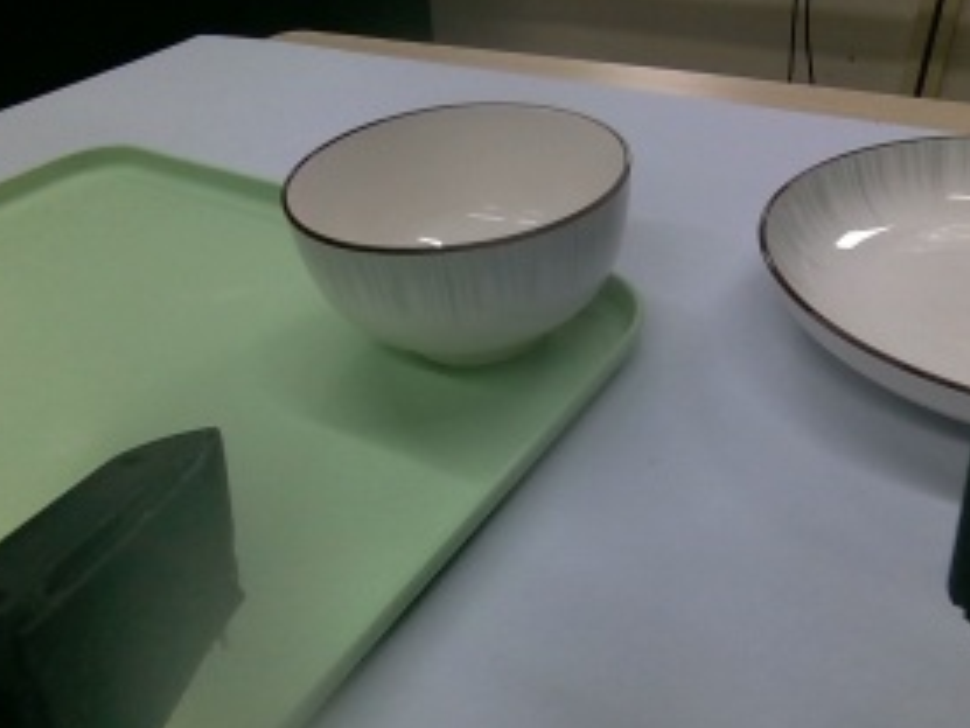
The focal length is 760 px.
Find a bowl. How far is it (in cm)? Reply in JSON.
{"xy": [453, 204], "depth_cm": 30.1}
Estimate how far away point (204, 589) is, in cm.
8.1
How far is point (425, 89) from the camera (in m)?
0.51
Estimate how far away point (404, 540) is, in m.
0.21
